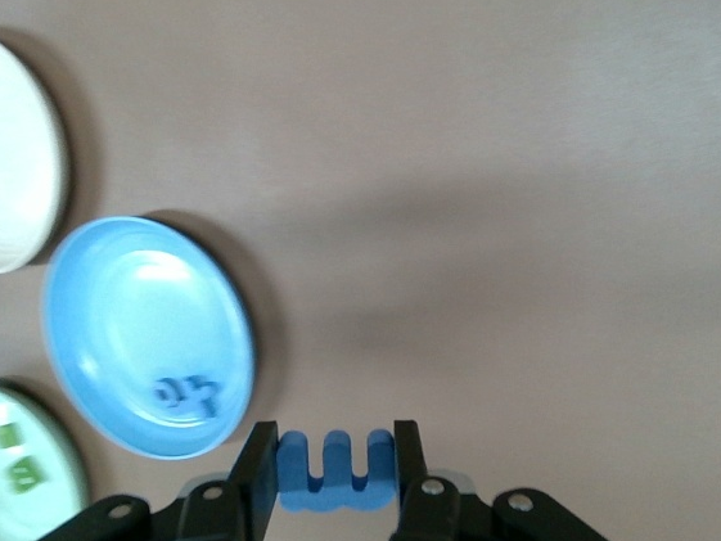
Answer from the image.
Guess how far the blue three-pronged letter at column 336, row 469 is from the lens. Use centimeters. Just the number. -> 15.0
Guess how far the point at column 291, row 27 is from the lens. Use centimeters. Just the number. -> 31.2
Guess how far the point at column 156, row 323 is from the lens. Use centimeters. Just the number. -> 39.1
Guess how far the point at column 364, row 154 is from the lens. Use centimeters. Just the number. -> 31.5
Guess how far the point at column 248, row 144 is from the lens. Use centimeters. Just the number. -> 33.9
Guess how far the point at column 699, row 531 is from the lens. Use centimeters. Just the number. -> 29.8
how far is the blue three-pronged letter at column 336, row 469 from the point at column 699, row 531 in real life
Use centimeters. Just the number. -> 27.8
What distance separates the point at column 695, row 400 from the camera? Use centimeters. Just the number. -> 28.4
